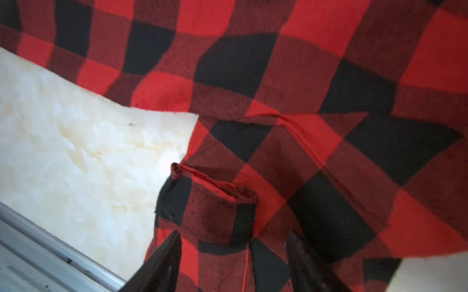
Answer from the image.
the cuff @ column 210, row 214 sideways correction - left: 1.5 centimeters
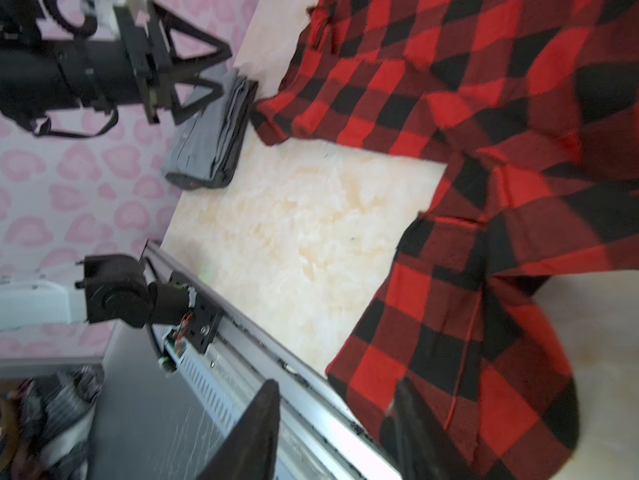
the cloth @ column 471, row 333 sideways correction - right: 10.5 centimeters
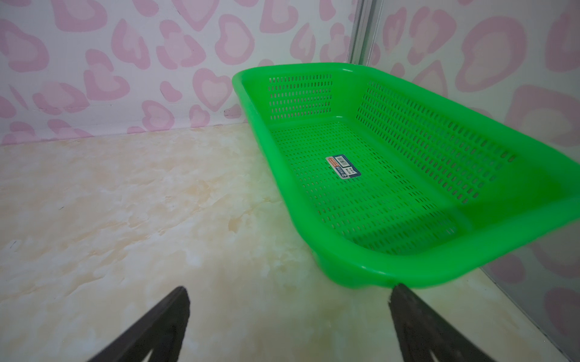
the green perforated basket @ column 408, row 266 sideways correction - right: 6.4 centimeters
